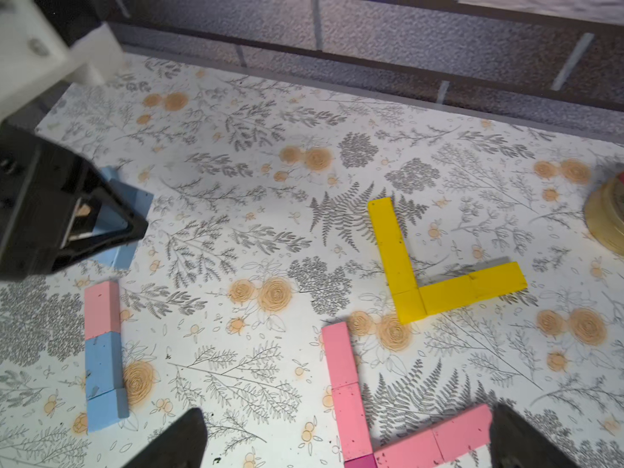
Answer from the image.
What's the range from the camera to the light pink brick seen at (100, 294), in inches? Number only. 13.4
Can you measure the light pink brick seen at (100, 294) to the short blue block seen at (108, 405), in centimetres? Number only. 12.0
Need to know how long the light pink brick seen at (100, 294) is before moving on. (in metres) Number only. 0.058
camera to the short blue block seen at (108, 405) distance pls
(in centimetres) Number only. 29.6
